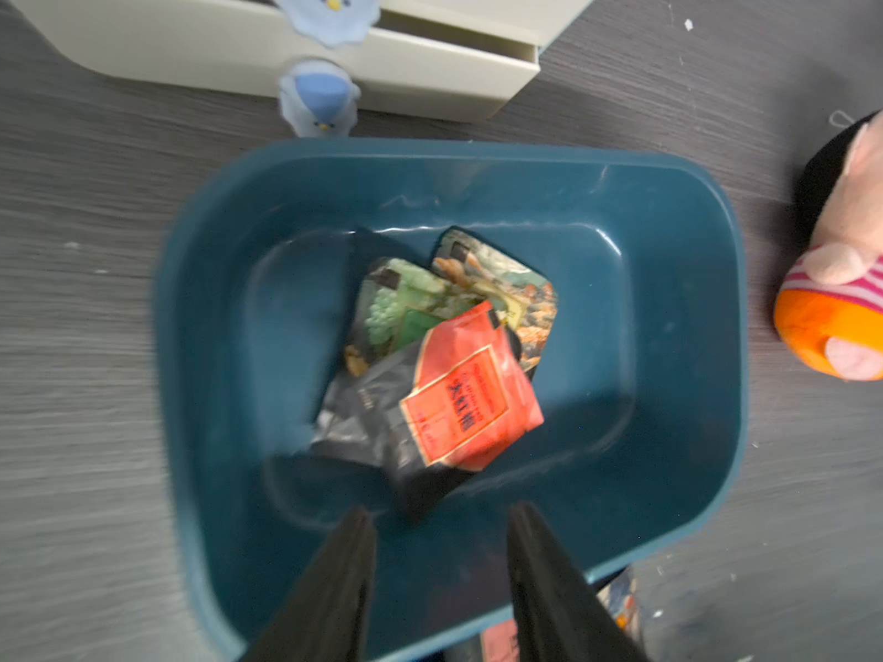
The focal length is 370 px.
Looking at the wrist camera feed, what's the up/down separation between the green sachet at pixel (398, 304) and the gripper's pointing line?
=> up by 0.020 meters
whats the distance to the red-labelled sachet at pixel (467, 395) from the gripper fingers
1: 0.037 meters
2: 0.067 meters
=> 2
to point at the blue-and-orange sachet at pixel (519, 286) how must the gripper move in left right and up down
1: left by 0.047 meters, up by 0.014 meters
2: right by 0.047 meters, up by 0.014 meters
=> 2
Where's the green sachet at pixel (398, 304) relative to the claw, left or right?
1: left
2: right
=> 1
Give the along-axis distance from the fingertip plane to the green sachet at pixel (398, 304).
1: 0.151 meters
2: 0.089 meters
=> 2
